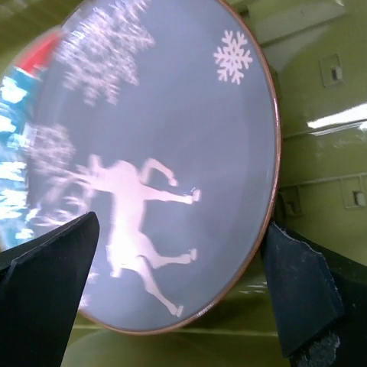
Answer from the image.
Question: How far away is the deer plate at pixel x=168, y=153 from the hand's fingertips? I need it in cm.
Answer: approximately 4.0cm

